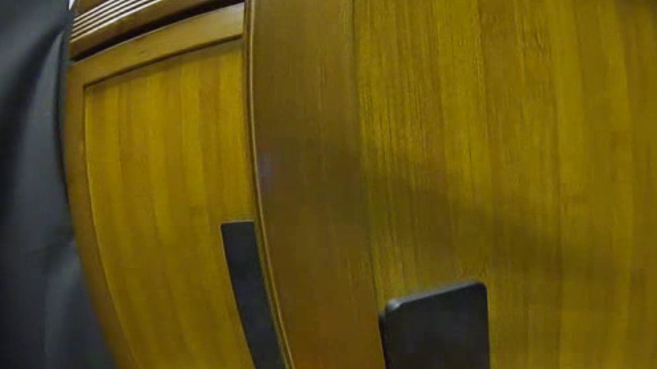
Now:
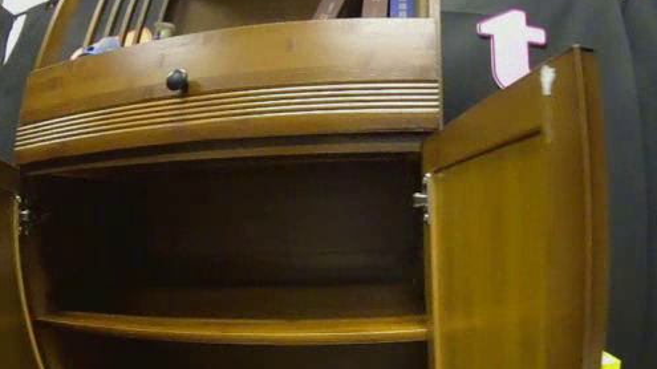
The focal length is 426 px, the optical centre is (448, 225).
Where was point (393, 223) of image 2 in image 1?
hidden
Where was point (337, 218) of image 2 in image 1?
hidden
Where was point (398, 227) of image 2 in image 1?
hidden
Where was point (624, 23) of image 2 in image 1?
out of view
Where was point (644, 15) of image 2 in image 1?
out of view
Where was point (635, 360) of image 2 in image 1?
out of view
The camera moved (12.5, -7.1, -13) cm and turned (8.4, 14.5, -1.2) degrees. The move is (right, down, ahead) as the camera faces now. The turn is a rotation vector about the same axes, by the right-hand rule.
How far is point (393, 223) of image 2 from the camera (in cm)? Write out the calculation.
In image 1: hidden, so can't triangulate
Depth: about 82.3 cm
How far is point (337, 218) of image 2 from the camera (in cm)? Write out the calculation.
In image 1: hidden, so can't triangulate
Depth: about 80.7 cm
